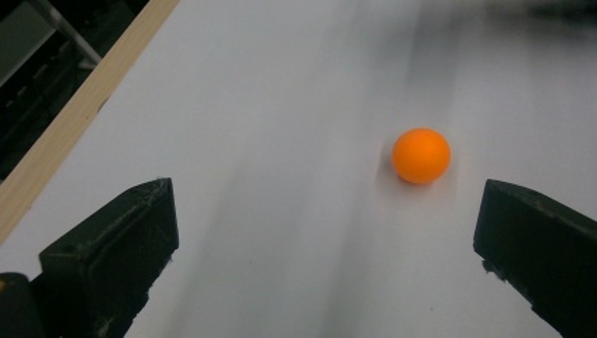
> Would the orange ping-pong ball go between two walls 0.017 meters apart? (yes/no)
No.
